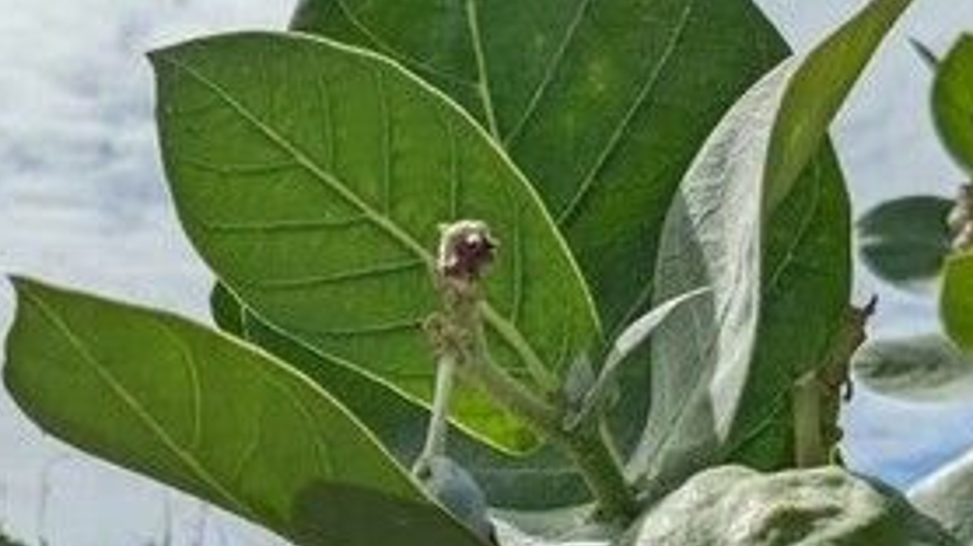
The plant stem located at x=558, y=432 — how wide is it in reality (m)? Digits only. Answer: 0.005
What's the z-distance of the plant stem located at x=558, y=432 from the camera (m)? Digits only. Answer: 0.718
